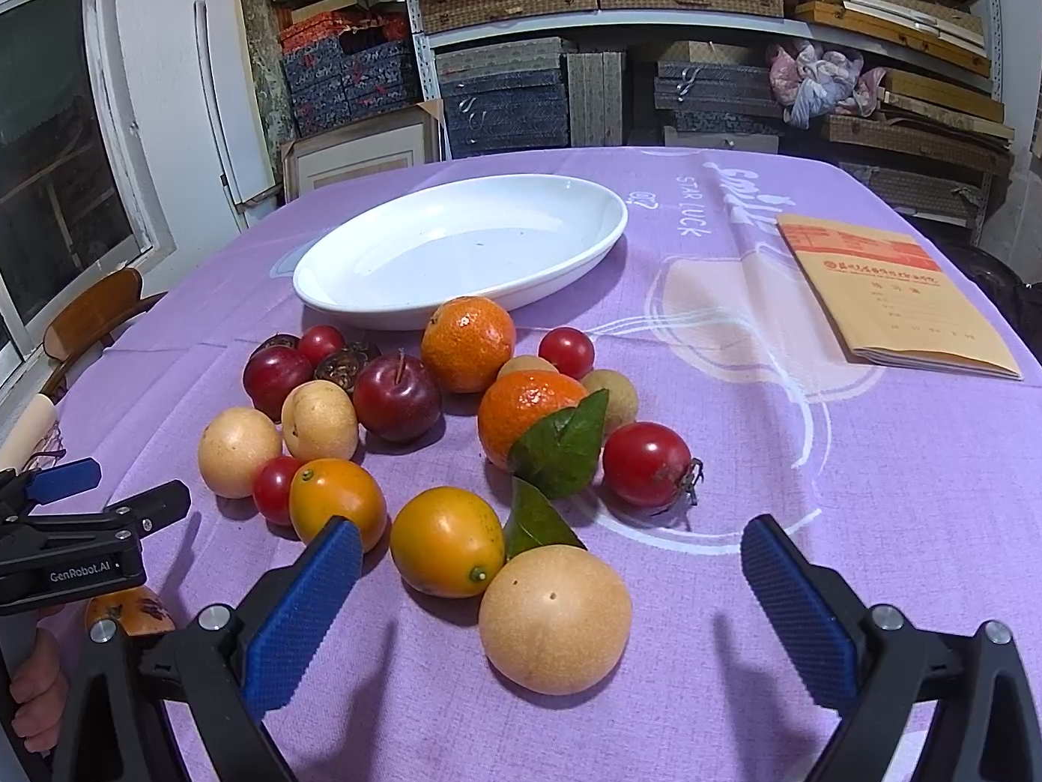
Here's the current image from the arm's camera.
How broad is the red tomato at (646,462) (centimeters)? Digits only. 3.0
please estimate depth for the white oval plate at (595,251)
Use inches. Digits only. 10.4
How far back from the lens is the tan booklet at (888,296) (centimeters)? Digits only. 25.5
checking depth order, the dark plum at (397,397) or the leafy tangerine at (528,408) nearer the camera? leafy tangerine
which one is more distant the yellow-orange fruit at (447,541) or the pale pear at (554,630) yellow-orange fruit
